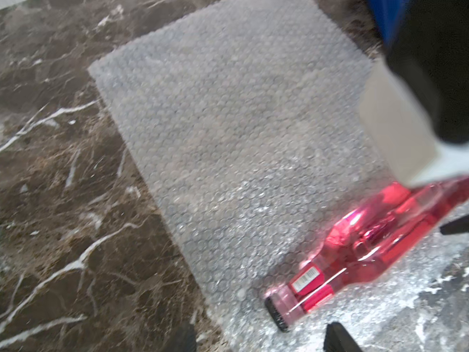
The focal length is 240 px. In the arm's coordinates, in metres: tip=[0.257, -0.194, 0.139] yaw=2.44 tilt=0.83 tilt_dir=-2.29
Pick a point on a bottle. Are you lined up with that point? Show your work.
Bottle: at (368, 240)
Where the gripper would land, going straight down: (257, 314)
Gap right in the picture ~ 0.089 m
Gap up in the picture ~ 0.053 m
Picture right, in the arm's axes = (cos(yaw), sin(yaw)) = (cos(2.44), sin(2.44)) = (-0.764, 0.645)
Picture up, in the arm's axes = (-sin(yaw), cos(yaw)) = (-0.645, -0.764)
Move = gap right * picture right + gap up * picture up = 0.089 * (-0.764, 0.645) + 0.053 * (-0.645, -0.764) = (-0.102, 0.017) m
New position = tip + move = (0.257, -0.194) + (-0.102, 0.017) = (0.155, -0.177) m
Distance to move = sqrt((-0.102)**2 + 0.017**2) = 0.103 m
Lined up (within 0.02 m)? 0.103 >= 0.02, so no
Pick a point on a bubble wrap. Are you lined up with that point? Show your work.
Bubble wrap: at (232, 92)
Where the gripper would land, going straight down: (257, 314)
Gap right in the picture ~ -0.030 m
Gap up in the picture ~ 0.232 m
Picture right, in the arm's axes = (cos(yaw), sin(yaw)) = (cos(2.44), sin(2.44)) = (-0.764, 0.645)
Picture up, in the arm's axes = (-sin(yaw), cos(yaw)) = (-0.645, -0.764)
Move = gap right * picture right + gap up * picture up = -0.030 * (-0.764, 0.645) + 0.232 * (-0.645, -0.764) = (-0.127, -0.197) m
New position = tip + move = (0.257, -0.194) + (-0.127, -0.197) = (0.130, -0.391) m
Distance to move = sqrt((-0.127)**2 + (-0.197)**2) = 0.234 m
Lined up (within 0.02 m)? 0.234 >= 0.02, so no
